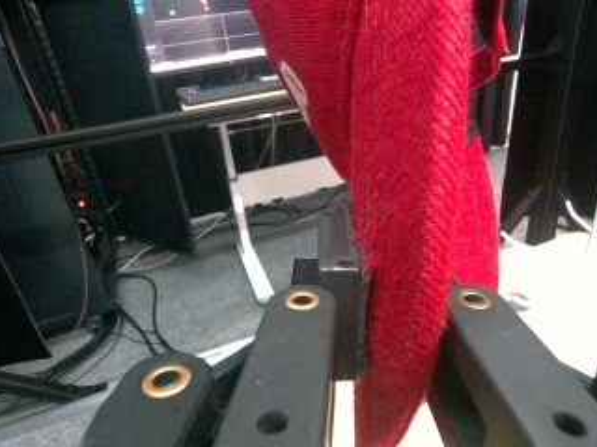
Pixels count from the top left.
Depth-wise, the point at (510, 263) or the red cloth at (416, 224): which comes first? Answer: The red cloth at (416, 224), by the look of it.
